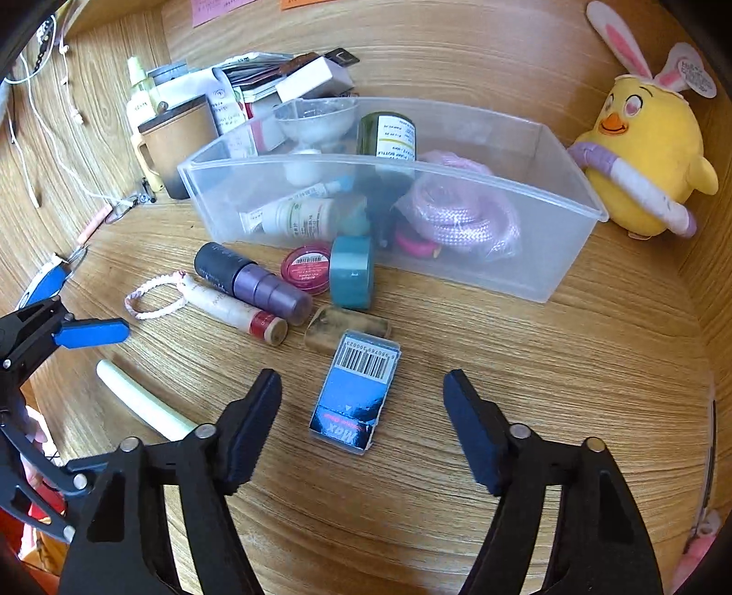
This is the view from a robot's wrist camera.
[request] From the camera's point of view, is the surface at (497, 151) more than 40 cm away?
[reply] Nope
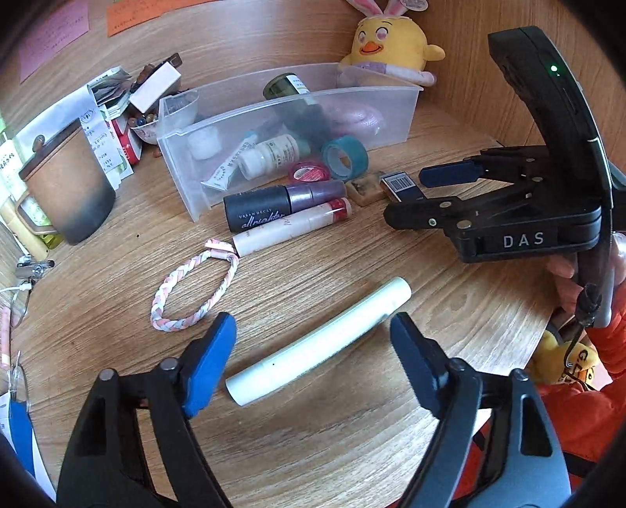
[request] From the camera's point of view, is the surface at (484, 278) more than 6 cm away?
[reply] Yep
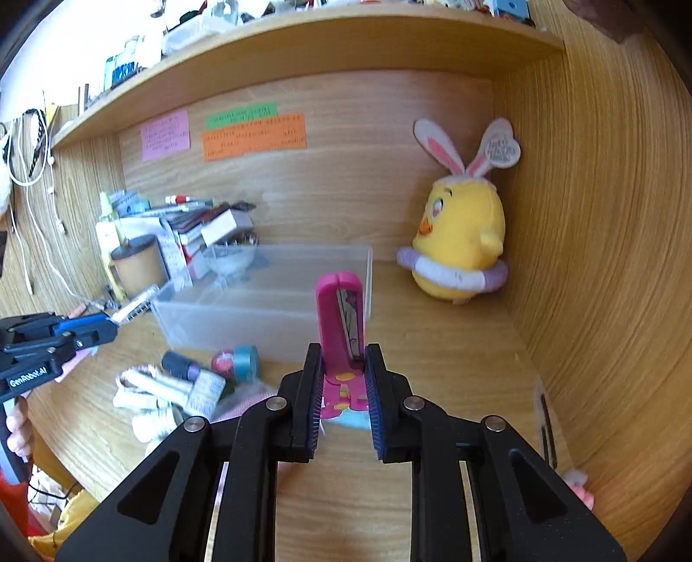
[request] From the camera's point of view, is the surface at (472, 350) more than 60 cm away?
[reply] Nope
